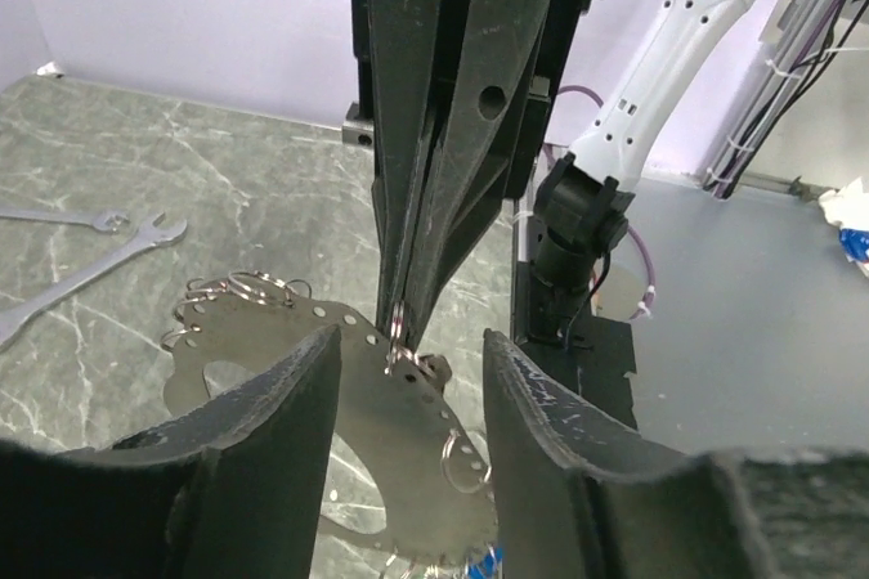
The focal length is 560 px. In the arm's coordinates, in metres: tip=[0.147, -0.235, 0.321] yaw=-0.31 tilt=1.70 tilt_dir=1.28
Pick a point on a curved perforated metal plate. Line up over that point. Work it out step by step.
Curved perforated metal plate: at (395, 414)
Spot straight below the gripper: (403, 398)
Offset right in the image ≈ -0.001 m
Offset up in the image ≈ -0.003 m
Image right, in the arm's axes = (cos(yaw), sin(yaw)) = (cos(-0.31), sin(-0.31)) = (0.952, -0.305)
Image up, in the arm's axes = (-sin(yaw), cos(yaw)) = (0.305, 0.952)
Move = offset right * image right + offset up * image up = -0.001 * (0.952, -0.305) + (-0.003) * (0.305, 0.952) = (-0.002, -0.003) m
Target = tip + move = (0.147, -0.235) + (-0.002, -0.003) = (0.145, -0.238) m
Distance to move = sqrt((-0.002)^2 + (-0.003)^2) = 0.004 m
Lined up to begin with (within 0.02 m)? 0.004 < 0.02, so yes
